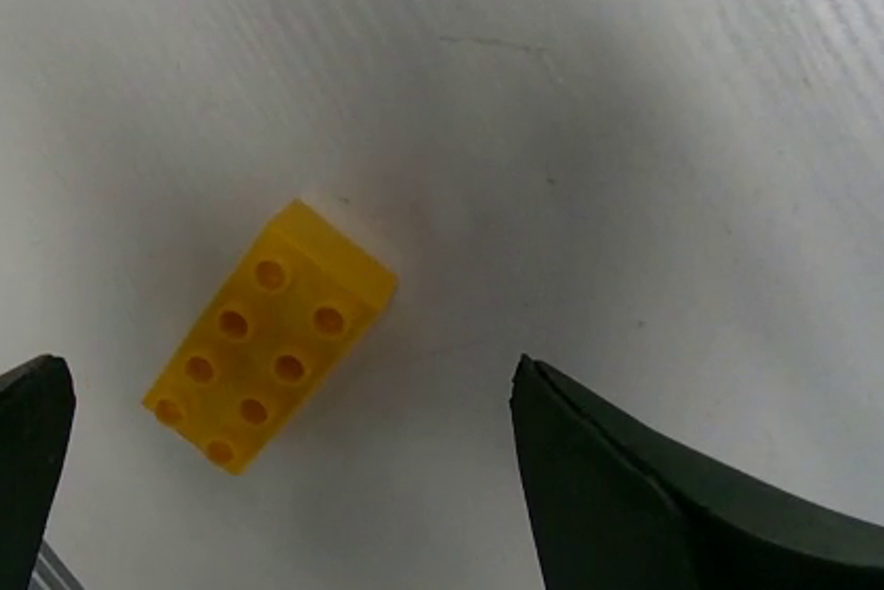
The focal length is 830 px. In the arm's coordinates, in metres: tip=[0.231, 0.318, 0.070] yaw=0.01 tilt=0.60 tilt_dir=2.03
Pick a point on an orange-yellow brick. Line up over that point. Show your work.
Orange-yellow brick: pixel (305, 292)
Where the gripper would land: (342, 309)
Error right in the picture ~ -0.008 m
Error up in the picture ~ 0.003 m
Picture right, in the arm's axes = (cos(yaw), sin(yaw)) = (cos(0.01), sin(0.01)) = (1.000, 0.010)
Picture up, in the arm's axes = (-sin(yaw), cos(yaw)) = (-0.010, 1.000)
Move = error right * picture right + error up * picture up = -0.008 * (1.000, 0.010) + 0.003 * (-0.010, 1.000) = (-0.008, 0.003) m
Target = tip + move = (0.231, 0.318) + (-0.008, 0.003) = (0.223, 0.321) m
Distance to move = sqrt((-0.008)**2 + 0.003**2) = 0.009 m
Lined up before moving (within 0.02 m)? 0.009 < 0.02, so yes
